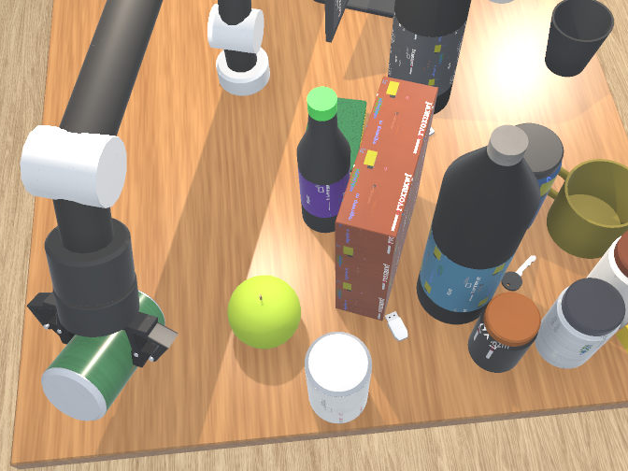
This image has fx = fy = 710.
Q1. What distance separates the surface at (x=499, y=258) from the camera?
A1. Approximately 26.9 inches.

Q2. What distance separates the bottle at (x=477, y=227) from the camera?
A2. Approximately 24.9 inches.

Q3. What distance separates the surface at (x=620, y=338) from the camera?
A3. Approximately 32.2 inches.

Q4. What distance separates the can at (x=93, y=370) from the camera?
A4. Approximately 24.5 inches.

Q5. What distance separates the surface at (x=528, y=156) from the camera?
A5. Approximately 30.3 inches.

Q6. What distance separates the surface at (x=578, y=205) from the camera?
A6. Approximately 35.5 inches.

Q7. Looking from the camera, how much further away is the surface at (x=338, y=42) than the surface at (x=622, y=213)?
A7. About 6.4 inches further away.

Q8. What is the distance between the camera and the surface at (x=331, y=394)?
A8. It's roughly 26.9 inches from the lens.

